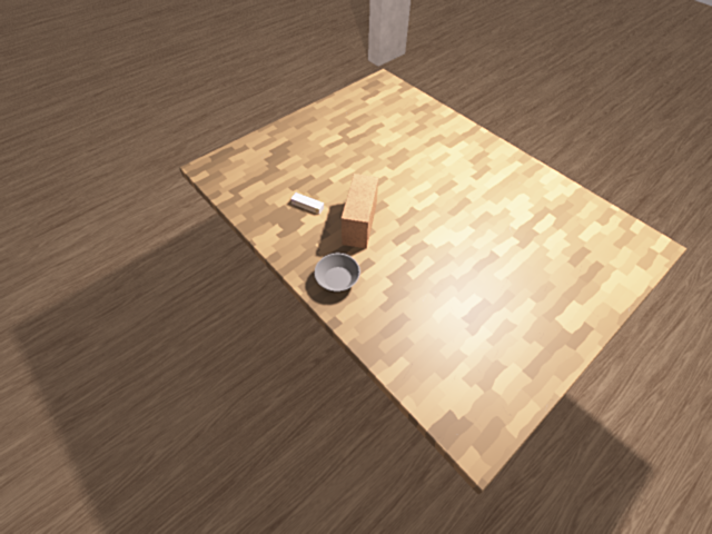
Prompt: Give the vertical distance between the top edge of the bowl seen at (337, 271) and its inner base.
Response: approx. 0.02 meters

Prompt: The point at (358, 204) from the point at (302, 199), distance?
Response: approx. 0.16 meters

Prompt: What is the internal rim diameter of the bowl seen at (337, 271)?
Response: approx. 0.09 meters

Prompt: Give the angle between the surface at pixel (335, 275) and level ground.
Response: approx. 0°

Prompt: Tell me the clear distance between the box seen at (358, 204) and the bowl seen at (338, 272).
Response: approx. 0.04 meters

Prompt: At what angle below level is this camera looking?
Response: approx. 55°

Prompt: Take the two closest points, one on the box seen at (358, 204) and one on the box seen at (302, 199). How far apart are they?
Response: approx. 0.06 meters

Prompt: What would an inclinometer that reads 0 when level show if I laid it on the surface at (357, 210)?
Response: approx. 0°

